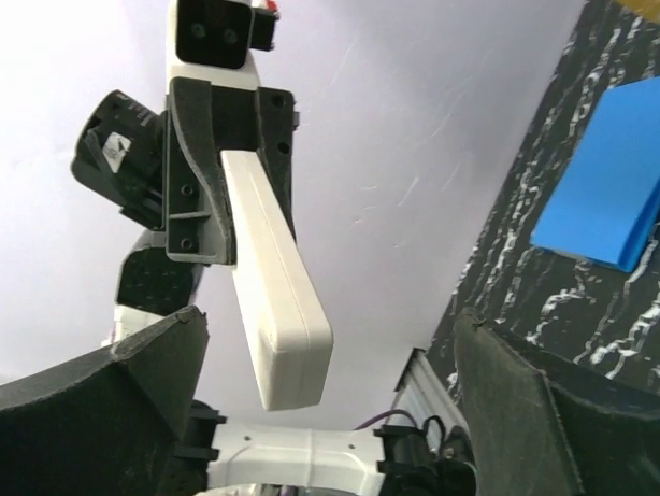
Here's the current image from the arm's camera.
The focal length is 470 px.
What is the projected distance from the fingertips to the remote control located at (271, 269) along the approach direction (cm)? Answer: 2.0
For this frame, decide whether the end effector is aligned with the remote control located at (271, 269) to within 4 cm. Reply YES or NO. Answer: YES.
